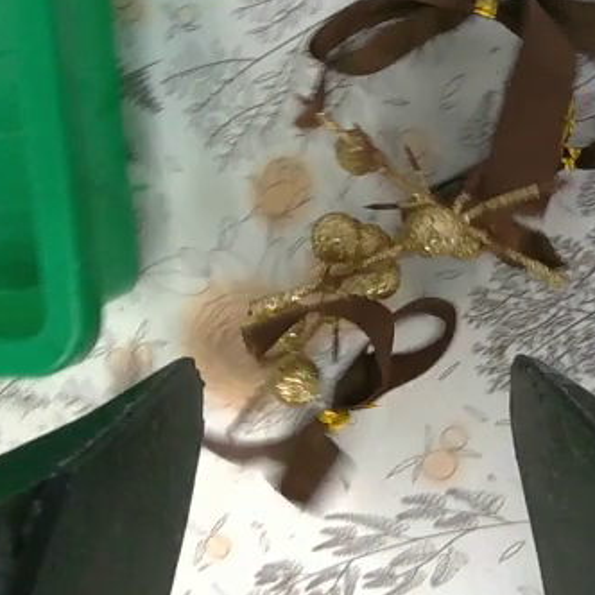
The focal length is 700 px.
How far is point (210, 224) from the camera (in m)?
0.239
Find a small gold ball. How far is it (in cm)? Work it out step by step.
Position in the image: (300, 379)
Edges: (294, 406), (299, 356)
Apparent span = sqrt((299 - 294)^2 + (406 - 356)^2) = 50 px
Real span: about 1.6 cm
Distance = focal length * real span / apparent span = 700 * 1.6 / 50 = 22.4 cm
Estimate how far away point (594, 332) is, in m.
0.222
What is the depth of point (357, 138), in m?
0.224
